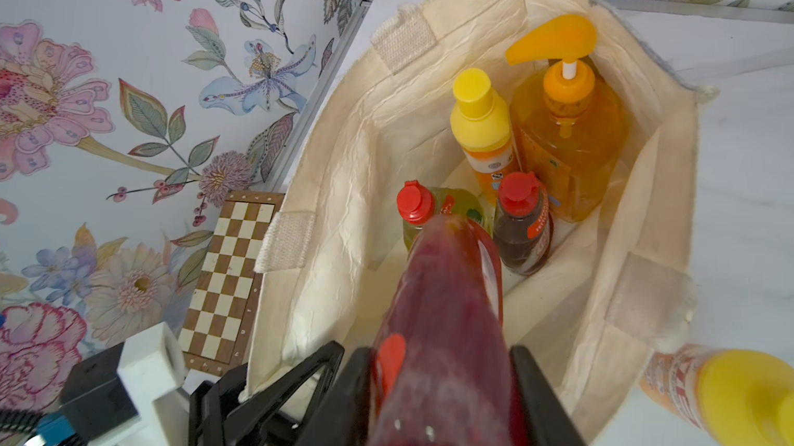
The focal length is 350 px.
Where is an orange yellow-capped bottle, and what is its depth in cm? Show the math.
Location: (478, 118)
Opposite edges: (460, 146), (509, 120)
Span in the image = sqrt((509 - 460)^2 + (146 - 120)^2) = 55 px
True span ≈ 4.3 cm
Depth = focal length * true span / span in the image = 350 * 4.3 / 55 = 27.4 cm
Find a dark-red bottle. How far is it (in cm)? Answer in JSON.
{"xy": [523, 222], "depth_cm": 27.2}
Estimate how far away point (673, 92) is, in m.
0.18
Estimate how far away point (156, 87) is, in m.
0.46
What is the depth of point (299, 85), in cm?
66.2
